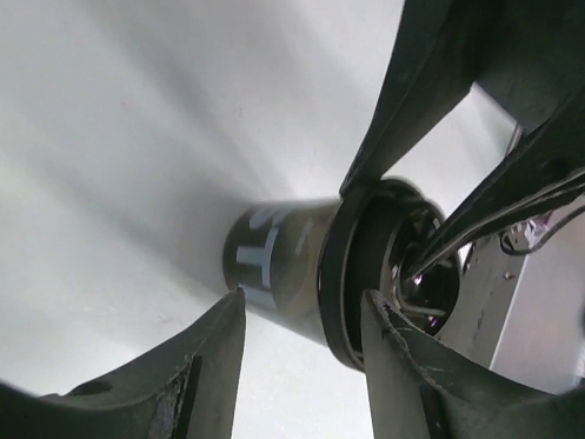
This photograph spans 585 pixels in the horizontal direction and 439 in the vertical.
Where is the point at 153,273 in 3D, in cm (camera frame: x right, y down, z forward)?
(-7.0, 2.8, 23.3)

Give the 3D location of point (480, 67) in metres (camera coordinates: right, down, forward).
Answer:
(0.079, -0.064, 0.194)

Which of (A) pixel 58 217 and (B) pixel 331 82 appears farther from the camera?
(B) pixel 331 82

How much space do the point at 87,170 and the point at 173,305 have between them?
80mm

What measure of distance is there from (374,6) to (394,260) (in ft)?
0.78

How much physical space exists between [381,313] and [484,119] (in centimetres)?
41.8

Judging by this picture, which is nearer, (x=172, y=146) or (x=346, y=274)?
(x=346, y=274)

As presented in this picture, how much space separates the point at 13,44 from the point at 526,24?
0.19m

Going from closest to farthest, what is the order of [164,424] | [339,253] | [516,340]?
[164,424] < [339,253] < [516,340]

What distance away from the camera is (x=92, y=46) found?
0.21 meters

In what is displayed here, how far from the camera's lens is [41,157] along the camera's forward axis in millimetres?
198

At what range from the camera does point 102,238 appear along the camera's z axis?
0.22 m

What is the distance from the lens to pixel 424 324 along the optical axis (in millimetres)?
202

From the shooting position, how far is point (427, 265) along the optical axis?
191 millimetres

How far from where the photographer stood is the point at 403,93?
175 mm

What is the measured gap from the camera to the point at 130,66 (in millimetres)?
223

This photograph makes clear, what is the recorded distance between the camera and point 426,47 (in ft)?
0.54

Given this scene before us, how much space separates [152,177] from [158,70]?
53mm

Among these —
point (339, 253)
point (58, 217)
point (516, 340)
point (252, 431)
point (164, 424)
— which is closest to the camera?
point (164, 424)

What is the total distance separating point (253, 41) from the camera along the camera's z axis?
273 mm

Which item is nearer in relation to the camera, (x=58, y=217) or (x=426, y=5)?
(x=426, y=5)

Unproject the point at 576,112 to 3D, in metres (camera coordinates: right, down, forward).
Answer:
(0.083, -0.031, 0.133)

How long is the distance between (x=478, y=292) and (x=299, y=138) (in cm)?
28.6
